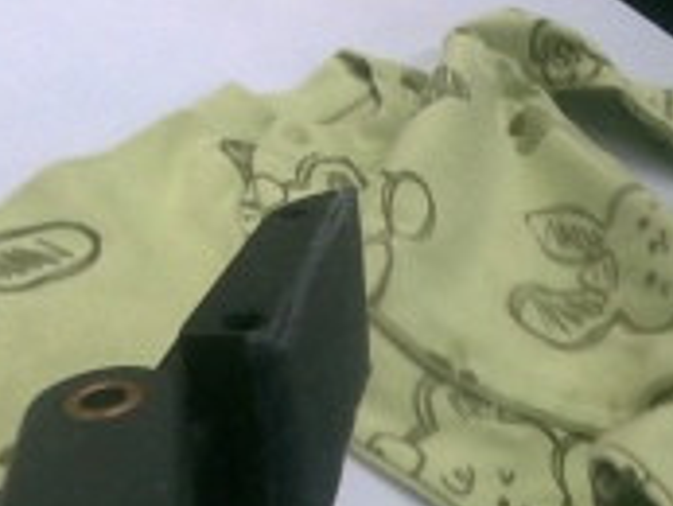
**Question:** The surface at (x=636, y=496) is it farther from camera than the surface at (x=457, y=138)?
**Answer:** nope

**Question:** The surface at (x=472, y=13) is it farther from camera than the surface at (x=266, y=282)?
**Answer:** yep

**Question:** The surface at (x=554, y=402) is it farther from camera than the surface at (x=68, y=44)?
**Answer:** nope

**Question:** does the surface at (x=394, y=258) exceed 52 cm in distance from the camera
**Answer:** nope

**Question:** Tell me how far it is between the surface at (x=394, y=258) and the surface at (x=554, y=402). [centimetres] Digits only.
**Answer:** 7

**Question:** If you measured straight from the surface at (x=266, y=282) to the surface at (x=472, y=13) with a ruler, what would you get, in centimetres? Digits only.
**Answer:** 43

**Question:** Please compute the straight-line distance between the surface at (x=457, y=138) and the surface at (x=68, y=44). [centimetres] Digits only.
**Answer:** 16

